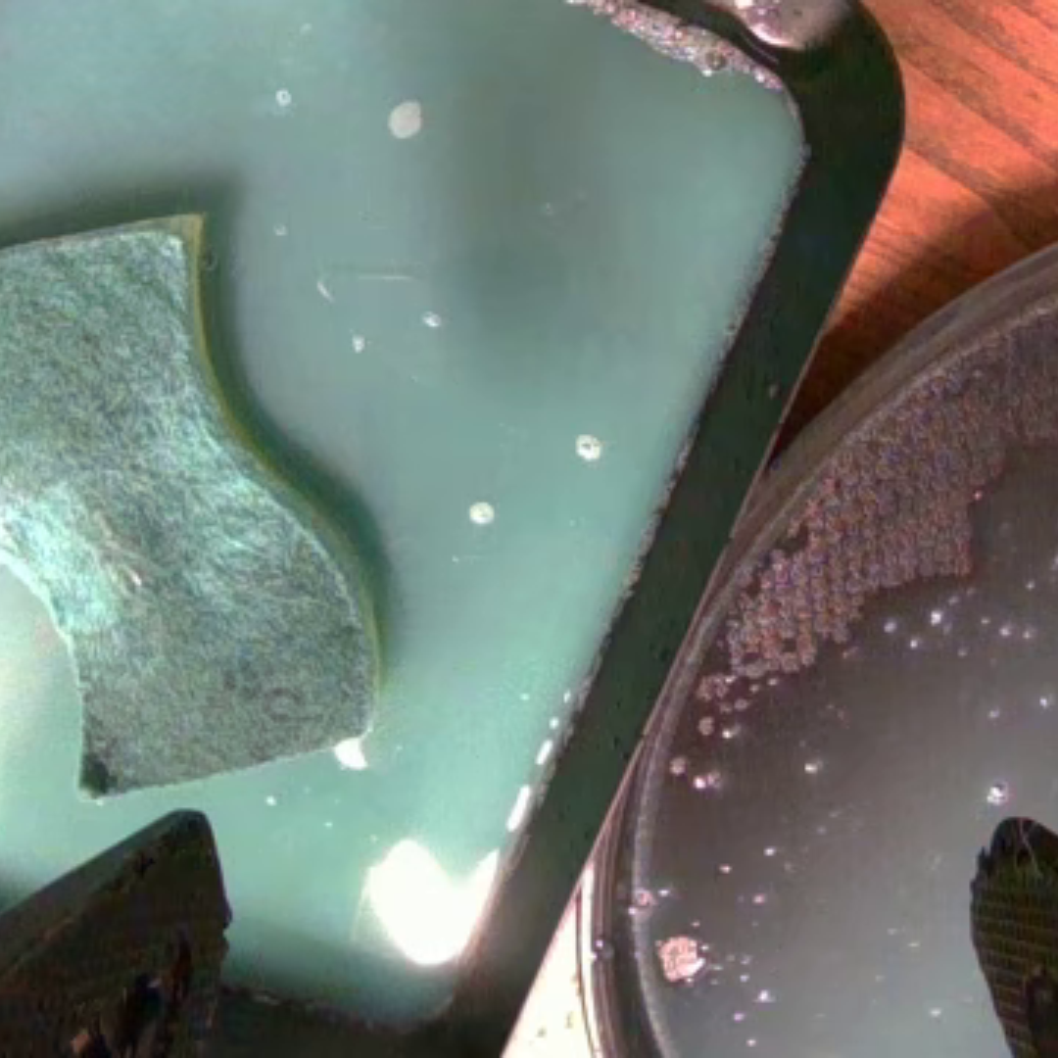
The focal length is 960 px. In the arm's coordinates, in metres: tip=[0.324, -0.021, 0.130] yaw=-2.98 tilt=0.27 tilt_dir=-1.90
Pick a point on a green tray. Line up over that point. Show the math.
Green tray: pixel (506, 351)
Going straight down, the gripper lands at: (521, 546)
Gap right in the image ~ -0.003 m
Gap up in the image ~ 0.046 m
Image right, in the arm's axes = (cos(yaw), sin(yaw)) = (cos(-2.98), sin(-2.98)) = (-0.987, -0.161)
Image up, in the arm's axes = (-sin(yaw), cos(yaw)) = (0.161, -0.987)
Move = gap right * image right + gap up * image up = -0.003 * (-0.987, -0.161) + 0.046 * (0.161, -0.987) = (0.010, -0.045) m
New position = tip + move = (0.324, -0.021) + (0.010, -0.045) = (0.334, -0.066) m
Length of the move = sqrt(0.010**2 + (-0.045)**2) = 0.046 m
Lined up before moving (within 0.02 m)? 0.046 >= 0.02, so no
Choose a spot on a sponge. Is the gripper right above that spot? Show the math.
Sponge: pixel (110, 530)
Going straight down, the gripper lands at: (521, 546)
Gap right in the image ~ -0.085 m
Gap up in the image ~ 0.010 m
Image right, in the arm's axes = (cos(yaw), sin(yaw)) = (cos(-2.98), sin(-2.98)) = (-0.987, -0.161)
Image up, in the arm's axes = (-sin(yaw), cos(yaw)) = (0.161, -0.987)
Move = gap right * image right + gap up * image up = -0.085 * (-0.987, -0.161) + 0.010 * (0.161, -0.987) = (0.086, 0.004) m
New position = tip + move = (0.324, -0.021) + (0.086, 0.004) = (0.410, -0.017) m
Length of the move = sqrt(0.086**2 + 0.004**2) = 0.086 m
Lined up (within 0.02 m)? 0.086 >= 0.02, so no
